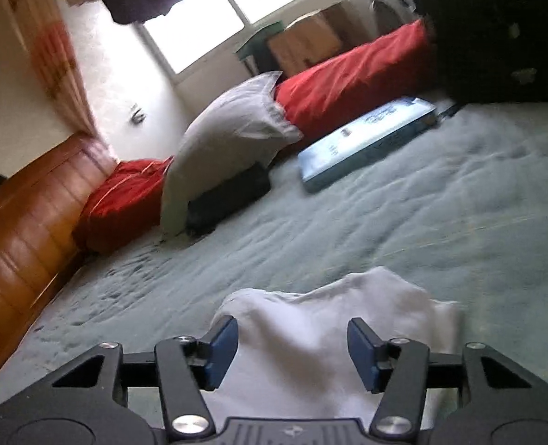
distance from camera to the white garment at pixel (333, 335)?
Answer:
21.9 cm
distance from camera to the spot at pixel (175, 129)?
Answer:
256.8 cm
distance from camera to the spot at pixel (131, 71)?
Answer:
231.0 cm
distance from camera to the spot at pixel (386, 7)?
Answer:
161.3 cm
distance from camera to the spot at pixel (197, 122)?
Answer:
103.0 cm
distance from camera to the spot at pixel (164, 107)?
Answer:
252.5 cm
